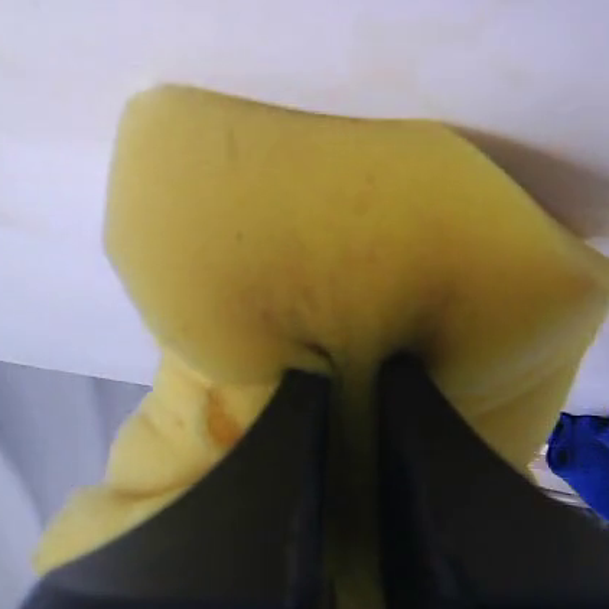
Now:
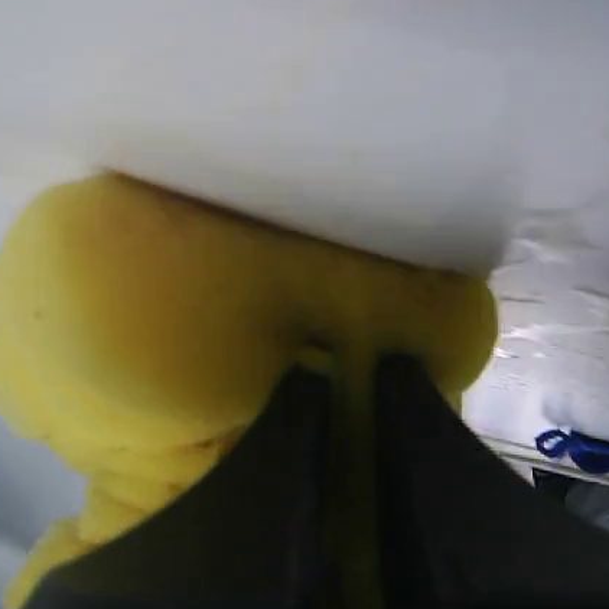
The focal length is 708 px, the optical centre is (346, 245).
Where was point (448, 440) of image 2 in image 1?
on the gripper
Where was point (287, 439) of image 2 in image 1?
on the gripper
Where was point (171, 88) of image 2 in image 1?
out of view
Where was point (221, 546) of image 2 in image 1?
on the gripper
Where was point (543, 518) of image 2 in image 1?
on the gripper
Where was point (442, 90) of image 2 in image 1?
out of view
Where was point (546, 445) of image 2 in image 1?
hidden
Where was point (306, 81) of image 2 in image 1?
out of view
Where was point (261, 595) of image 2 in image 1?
on the gripper
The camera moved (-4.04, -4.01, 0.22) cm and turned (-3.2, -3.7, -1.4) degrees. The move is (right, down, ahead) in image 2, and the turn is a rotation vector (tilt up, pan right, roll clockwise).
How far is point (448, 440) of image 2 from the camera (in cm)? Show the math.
In image 1: it moves with the camera, so can't triangulate
Depth by eye: about 8.6 cm
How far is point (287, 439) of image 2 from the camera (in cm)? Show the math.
In image 1: it moves with the camera, so can't triangulate
Depth by eye: about 8.6 cm
